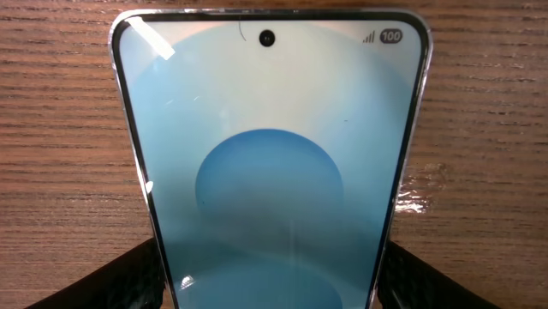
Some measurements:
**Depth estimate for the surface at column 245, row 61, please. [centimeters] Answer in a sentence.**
From where the picture was taken, the surface at column 245, row 61 is about 6.4 cm away.

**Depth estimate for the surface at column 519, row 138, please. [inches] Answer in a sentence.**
The surface at column 519, row 138 sits 3.1 in from the camera.

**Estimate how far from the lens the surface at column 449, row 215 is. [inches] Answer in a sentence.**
The depth of the surface at column 449, row 215 is 3.6 in.

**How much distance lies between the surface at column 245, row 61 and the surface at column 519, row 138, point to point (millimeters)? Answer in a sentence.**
From the surface at column 245, row 61 to the surface at column 519, row 138 it is 80 mm.

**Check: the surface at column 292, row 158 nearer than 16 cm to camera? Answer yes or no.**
yes

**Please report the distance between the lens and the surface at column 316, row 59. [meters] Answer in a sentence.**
The camera is separated from the surface at column 316, row 59 by 0.063 m.

